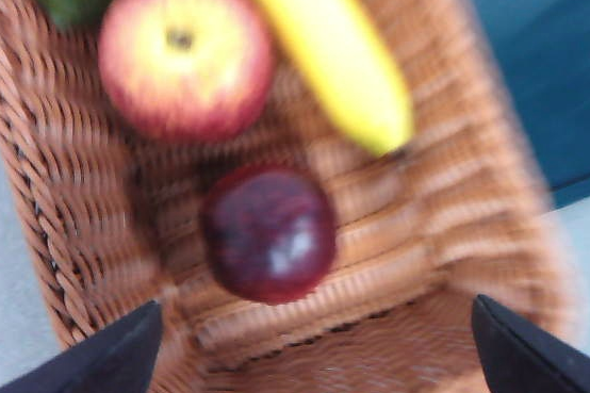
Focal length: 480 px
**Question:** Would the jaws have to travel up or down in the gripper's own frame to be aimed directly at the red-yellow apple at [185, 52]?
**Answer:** up

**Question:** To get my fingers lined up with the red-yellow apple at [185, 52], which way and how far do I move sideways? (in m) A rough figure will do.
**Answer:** 0.05 meters left

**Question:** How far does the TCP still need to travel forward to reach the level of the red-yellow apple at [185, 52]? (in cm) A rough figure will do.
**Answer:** 8 centimeters

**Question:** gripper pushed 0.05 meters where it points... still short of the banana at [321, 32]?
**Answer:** yes

